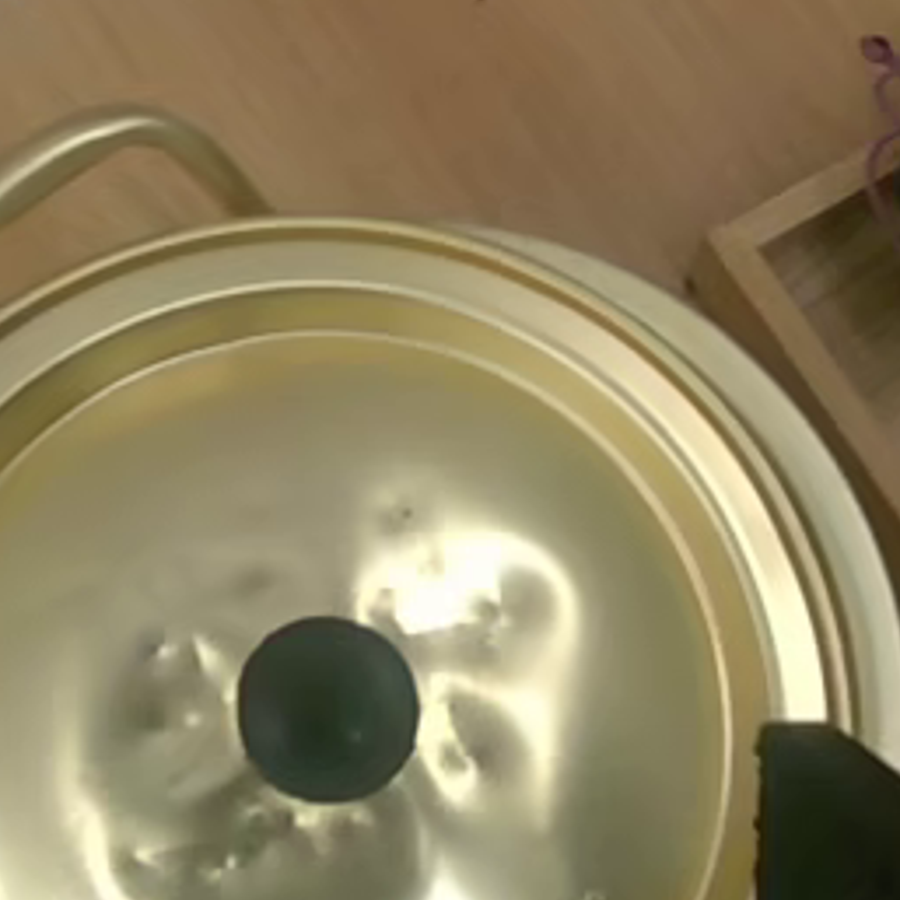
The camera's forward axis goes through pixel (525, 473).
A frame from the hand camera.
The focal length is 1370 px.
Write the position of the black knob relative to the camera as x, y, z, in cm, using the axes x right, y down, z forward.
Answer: (-2.7, 3.0, 18.9)
